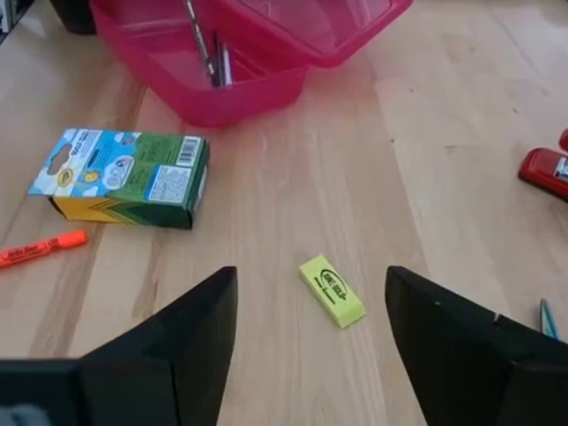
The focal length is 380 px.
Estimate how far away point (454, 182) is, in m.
0.316
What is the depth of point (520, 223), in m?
0.293
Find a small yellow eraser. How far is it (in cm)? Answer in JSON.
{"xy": [331, 290], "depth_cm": 25.0}
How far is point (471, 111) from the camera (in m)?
0.373
